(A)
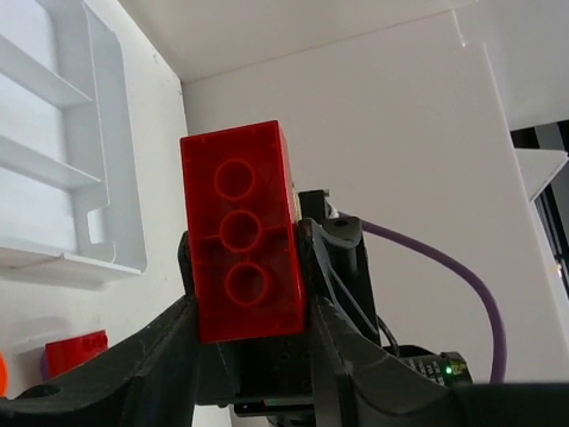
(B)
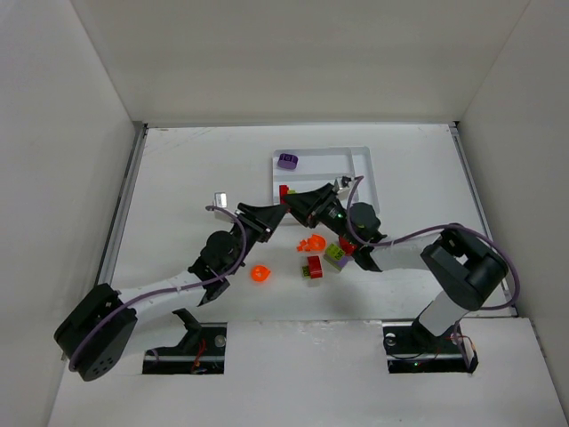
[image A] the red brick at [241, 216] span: 6.4 cm.
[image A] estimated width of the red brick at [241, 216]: 3.3 cm.
